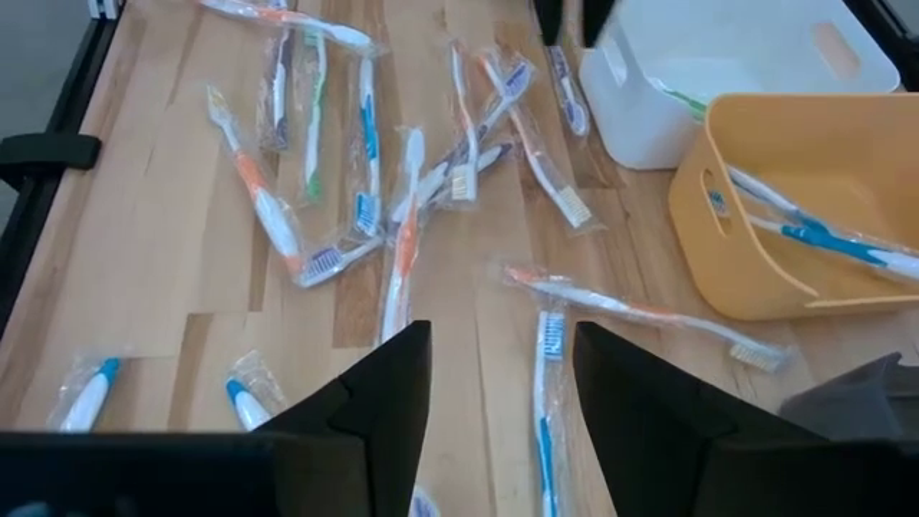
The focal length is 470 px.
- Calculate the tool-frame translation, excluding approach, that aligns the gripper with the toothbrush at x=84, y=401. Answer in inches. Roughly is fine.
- Left 8 inches, down 4 inches
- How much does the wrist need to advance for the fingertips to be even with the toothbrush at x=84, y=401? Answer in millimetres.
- 109 millimetres
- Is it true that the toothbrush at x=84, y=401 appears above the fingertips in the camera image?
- No
